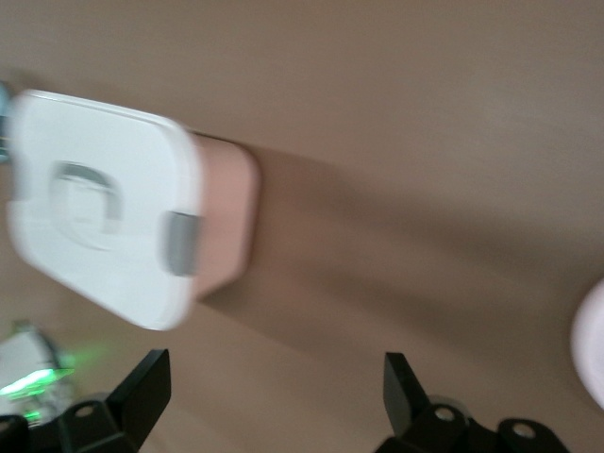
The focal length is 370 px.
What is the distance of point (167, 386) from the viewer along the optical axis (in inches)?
5.86

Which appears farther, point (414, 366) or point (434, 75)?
point (414, 366)

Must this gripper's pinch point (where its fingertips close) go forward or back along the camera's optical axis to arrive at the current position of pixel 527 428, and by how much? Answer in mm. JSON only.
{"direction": "back", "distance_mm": 69}

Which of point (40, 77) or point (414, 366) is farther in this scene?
point (40, 77)

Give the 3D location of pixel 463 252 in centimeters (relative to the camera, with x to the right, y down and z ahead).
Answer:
(17.1, 2.6, 39.0)

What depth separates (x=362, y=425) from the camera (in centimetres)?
47.6

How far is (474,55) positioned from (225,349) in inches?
20.47

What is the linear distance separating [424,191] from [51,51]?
2.505 feet

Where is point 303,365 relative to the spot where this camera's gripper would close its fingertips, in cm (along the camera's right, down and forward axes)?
(0.9, 13.3, 34.6)

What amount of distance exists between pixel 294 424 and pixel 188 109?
19.53 inches

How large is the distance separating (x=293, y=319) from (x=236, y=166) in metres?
0.22

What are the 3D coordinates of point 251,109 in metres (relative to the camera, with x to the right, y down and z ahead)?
(-0.072, -0.163, 0.498)

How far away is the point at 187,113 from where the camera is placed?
21.90 inches

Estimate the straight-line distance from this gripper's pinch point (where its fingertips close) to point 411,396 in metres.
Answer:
0.07

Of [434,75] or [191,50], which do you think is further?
[191,50]

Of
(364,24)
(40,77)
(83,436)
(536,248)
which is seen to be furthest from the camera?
(40,77)

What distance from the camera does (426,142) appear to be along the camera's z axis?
0.39 metres

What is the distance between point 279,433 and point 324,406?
0.10 metres

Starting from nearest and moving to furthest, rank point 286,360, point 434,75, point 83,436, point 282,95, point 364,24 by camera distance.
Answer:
point 83,436 → point 434,75 → point 364,24 → point 282,95 → point 286,360

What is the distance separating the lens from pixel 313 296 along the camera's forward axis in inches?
19.22

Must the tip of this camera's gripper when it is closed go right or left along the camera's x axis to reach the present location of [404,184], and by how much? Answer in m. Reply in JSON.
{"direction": "right", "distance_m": 0.123}

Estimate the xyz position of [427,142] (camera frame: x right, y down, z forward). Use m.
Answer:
(0.133, -0.093, 0.393)

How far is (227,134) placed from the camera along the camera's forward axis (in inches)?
20.58

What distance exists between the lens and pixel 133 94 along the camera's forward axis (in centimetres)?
61.1

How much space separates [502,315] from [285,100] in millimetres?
358

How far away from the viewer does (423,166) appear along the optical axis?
399 mm

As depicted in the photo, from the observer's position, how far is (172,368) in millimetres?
652
